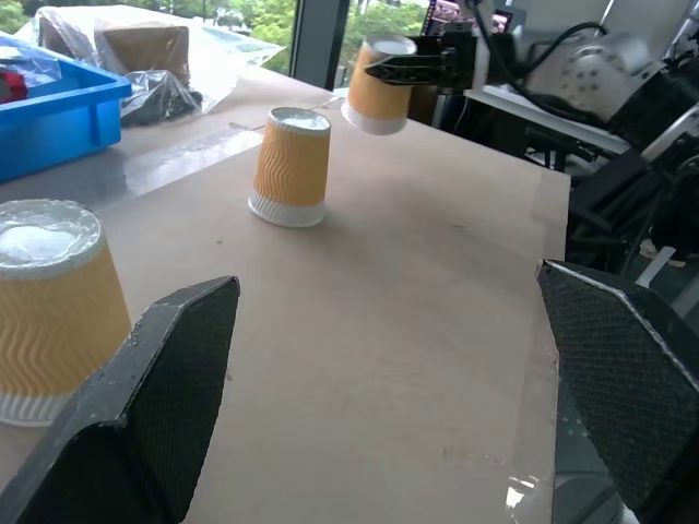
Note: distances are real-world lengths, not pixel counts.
### How much is the distance from the spot at pixel 289,338 to the spot at pixel 430,212? Round it.
Roughly 24cm.

### What's the range from the camera to the spot at pixel 42,188? Round it.
Roughly 35cm.

### The spot at pixel 642,365 and the spot at pixel 617,55: how much farther off is the second one? Round it.
Roughly 29cm.

### The spot at pixel 617,55 to the spot at pixel 272,290, how far? Round it.
Roughly 34cm.

### The spot at pixel 289,338 or the spot at pixel 430,212, which one's closer?
The spot at pixel 289,338.

### I'd like the distance from the camera to the spot at pixel 272,290. Round it.
Roughly 30cm.

### Distance of the spot at pixel 435,241 from the lens? Round it.
Roughly 41cm.

